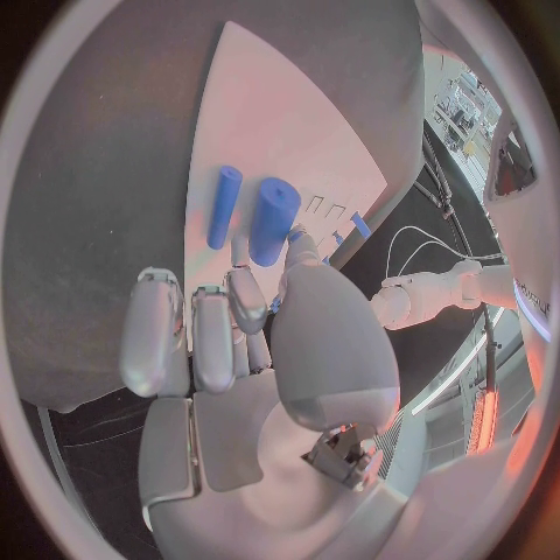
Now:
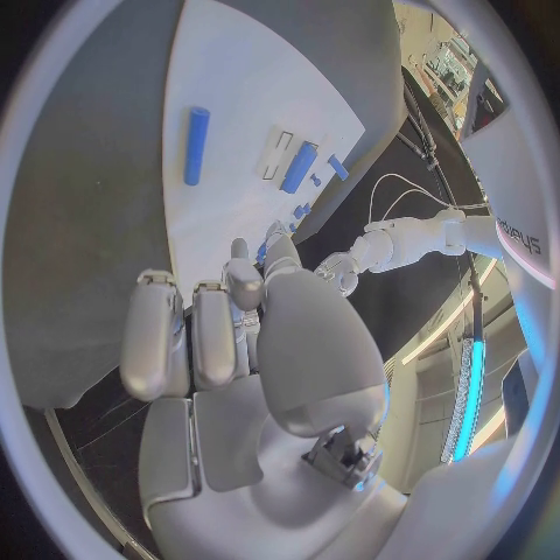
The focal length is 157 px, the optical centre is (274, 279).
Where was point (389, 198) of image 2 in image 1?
[406, 252]
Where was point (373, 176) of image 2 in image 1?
[391, 230]
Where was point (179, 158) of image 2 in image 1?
[203, 219]
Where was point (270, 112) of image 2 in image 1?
[302, 175]
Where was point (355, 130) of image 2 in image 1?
[377, 185]
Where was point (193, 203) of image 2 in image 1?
[214, 263]
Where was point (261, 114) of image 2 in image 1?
[294, 178]
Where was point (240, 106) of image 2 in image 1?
[274, 169]
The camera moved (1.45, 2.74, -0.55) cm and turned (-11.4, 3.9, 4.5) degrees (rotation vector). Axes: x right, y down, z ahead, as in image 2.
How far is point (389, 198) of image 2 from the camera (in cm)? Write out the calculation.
Same point in image 1: (406, 252)
Lens distortion: too large to triangulate
Depth ~ 58.9 cm
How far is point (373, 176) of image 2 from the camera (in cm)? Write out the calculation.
Same point in image 1: (391, 230)
Lens distortion: too large to triangulate
Depth ~ 59.2 cm
